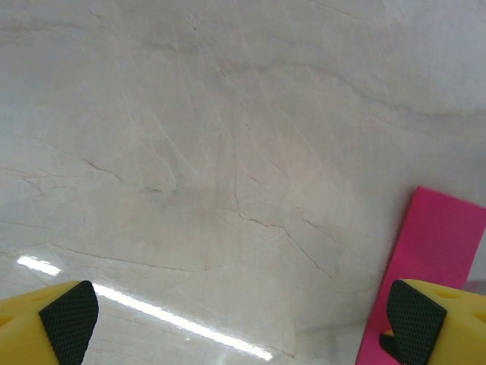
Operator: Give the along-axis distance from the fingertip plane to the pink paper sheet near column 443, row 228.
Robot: 5.7 inches
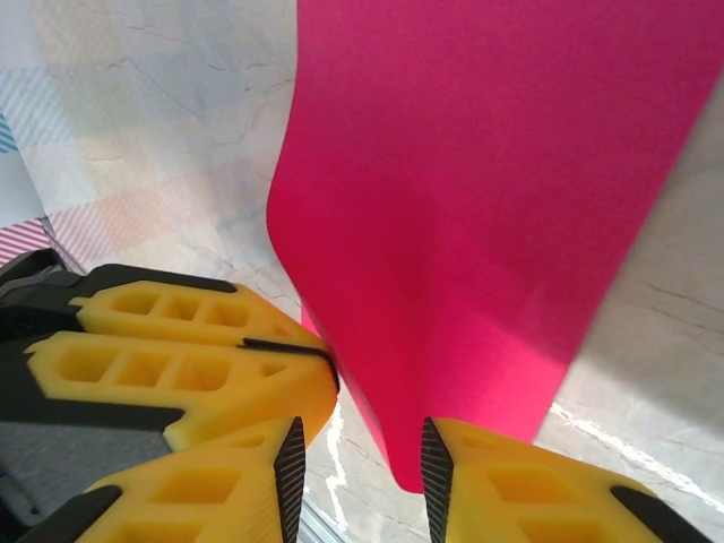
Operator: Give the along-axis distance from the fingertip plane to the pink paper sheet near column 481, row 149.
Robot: 1.1 inches
